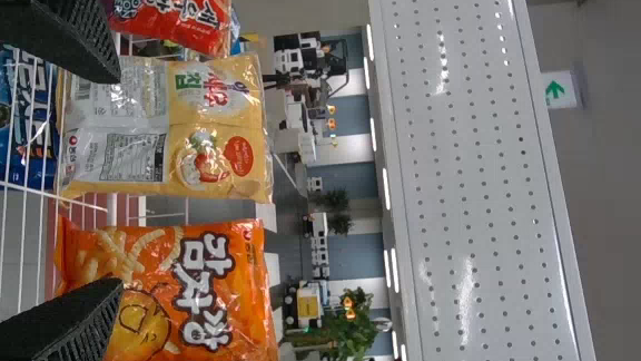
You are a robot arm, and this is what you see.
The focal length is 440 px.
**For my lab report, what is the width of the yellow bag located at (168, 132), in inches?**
The yellow bag located at (168, 132): about 5.9 in.

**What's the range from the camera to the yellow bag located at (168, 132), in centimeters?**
The yellow bag located at (168, 132) sits about 47.0 cm away.

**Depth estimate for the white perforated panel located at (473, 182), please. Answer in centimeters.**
49.7 cm.

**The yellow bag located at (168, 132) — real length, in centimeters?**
I'd guess 21.3 cm.

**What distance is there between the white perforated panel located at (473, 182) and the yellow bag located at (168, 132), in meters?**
I'd say 0.344 m.

